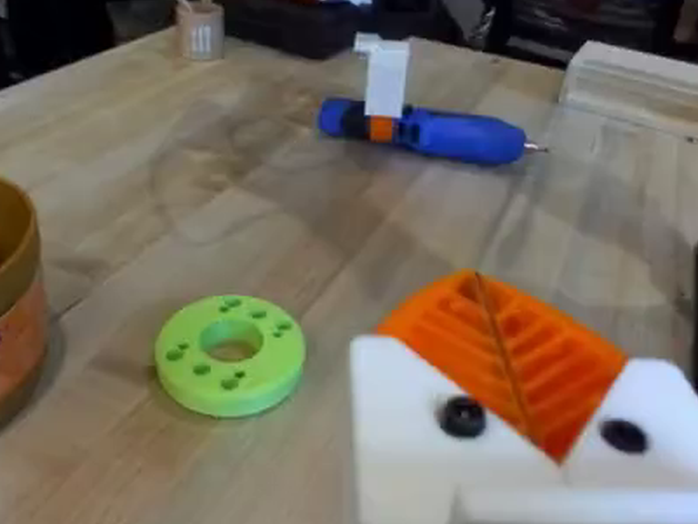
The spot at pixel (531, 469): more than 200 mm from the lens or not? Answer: no
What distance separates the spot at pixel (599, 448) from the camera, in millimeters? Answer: ~108 mm
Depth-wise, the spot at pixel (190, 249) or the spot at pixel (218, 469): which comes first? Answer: the spot at pixel (218, 469)
